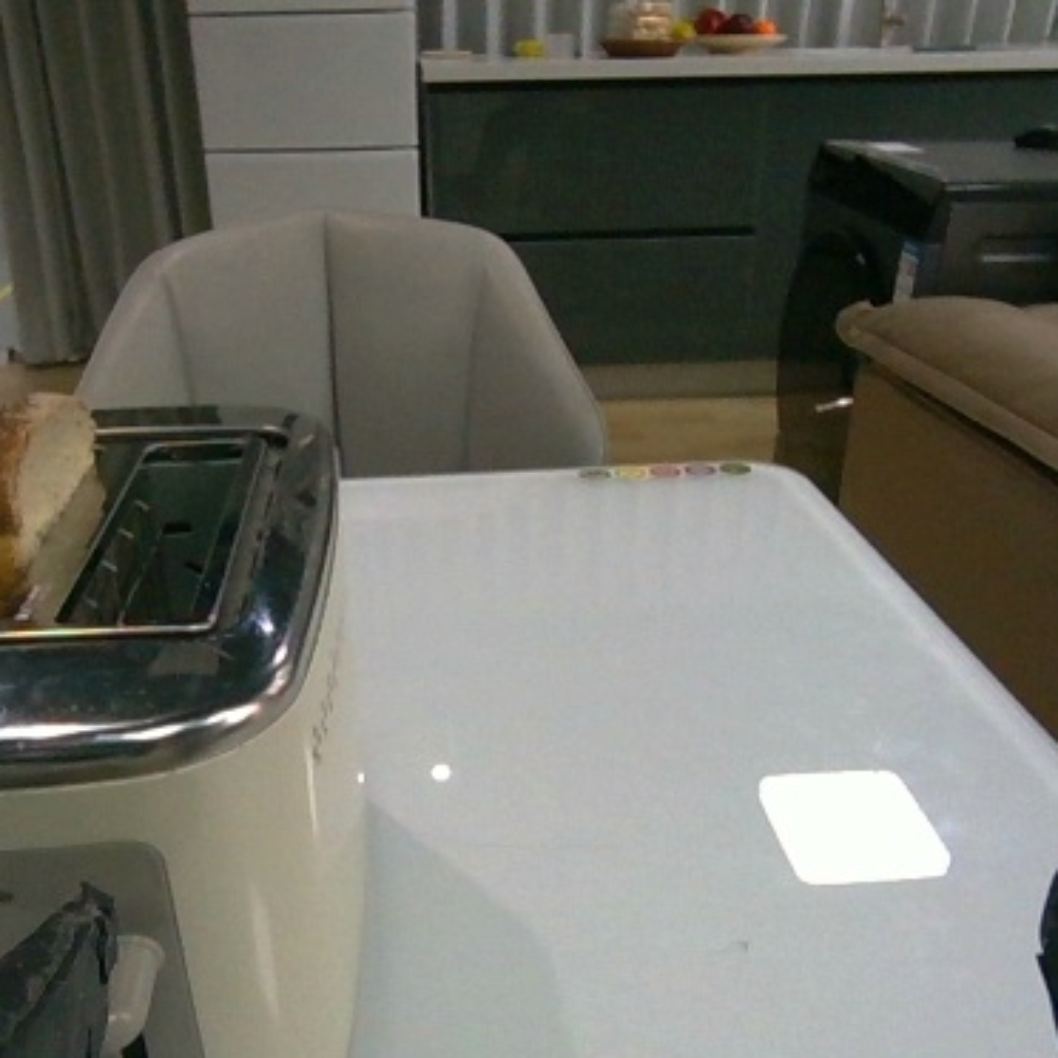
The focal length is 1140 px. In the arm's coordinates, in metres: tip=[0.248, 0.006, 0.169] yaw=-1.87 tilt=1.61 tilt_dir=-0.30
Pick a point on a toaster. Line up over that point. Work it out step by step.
Toaster: at (41, 780)
Spot straight below the gripper: below the image
Error right in the image ≈ -0.099 m
Error up in the image ≈ 0.131 m
Image right, in the arm's axes = (cos(yaw), sin(yaw)) = (cos(-1.87), sin(-1.87)) = (-0.295, -0.956)
Image up, in the arm's axes = (-sin(yaw), cos(yaw)) = (0.956, -0.295)
Move = error right * image right + error up * image up = -0.099 * (-0.295, -0.956) + 0.131 * (0.956, -0.295) = (0.154, 0.056) m
Goal = tip + move = (0.248, 0.006) + (0.154, 0.056) = (0.402, 0.062) m
Length of the move = sqrt(0.154^2 + 0.056^2) = 0.164 m
Lined up before the move (within 0.02 m)? 0.164 >= 0.02, so no
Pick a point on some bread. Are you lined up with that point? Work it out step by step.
Bread: at (24, 499)
Spot straight below the gripper: below the image
Error right in the image ≈ -0.130 m
Error up in the image ≈ 0.232 m
Image right, in the arm's axes = (cos(yaw), sin(yaw)) = (cos(-1.87), sin(-1.87)) = (-0.295, -0.956)
Image up, in the arm's axes = (-sin(yaw), cos(yaw)) = (0.956, -0.295)
Move = error right * image right + error up * image up = -0.130 * (-0.295, -0.956) + 0.232 * (0.956, -0.295) = (0.260, 0.056) m
Goal = tip + move = (0.248, 0.006) + (0.260, 0.056) = (0.508, 0.062) m
Length of the move = sqrt(0.260^2 + 0.056^2) = 0.266 m
Lined up (within 0.02 m)? 0.266 >= 0.02, so no
